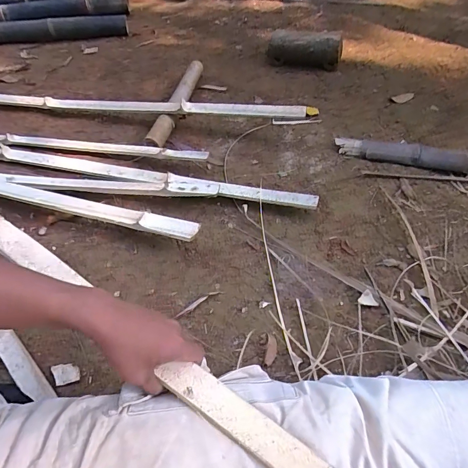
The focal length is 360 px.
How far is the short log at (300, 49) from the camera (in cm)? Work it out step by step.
Opposite edges: (267, 46), (342, 52)
Actual span ≈ 31.8 cm
Span in pixels = √((342 - 267)² + (52 - 46)²) = 75 px
Distance from the camera = focal length · actual span / span in pixels = 360 · 31.8 / 75 = 152.6 cm
